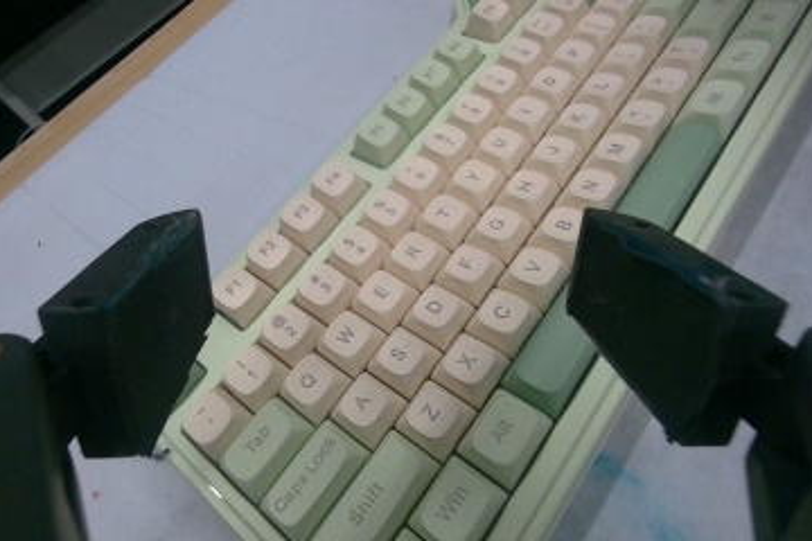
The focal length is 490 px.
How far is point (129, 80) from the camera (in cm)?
39.9
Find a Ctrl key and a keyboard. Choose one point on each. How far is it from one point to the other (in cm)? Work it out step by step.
Ctrl key: pixel (314, 479), depth ≈ 13.9 cm
Keyboard: pixel (400, 411), depth ≈ 14.8 cm
Offset in the image plane ≈ 3.0 cm
Depth offset = 14.8 − 13.9 = 0.9 cm
Distance = √(offset in the image plane² + depth offset²) = √(3.0² + 0.9²) = 3.1 cm
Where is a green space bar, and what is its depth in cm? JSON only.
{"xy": [553, 361], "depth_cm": 13.9}
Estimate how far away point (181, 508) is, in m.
0.18
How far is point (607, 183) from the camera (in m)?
0.16
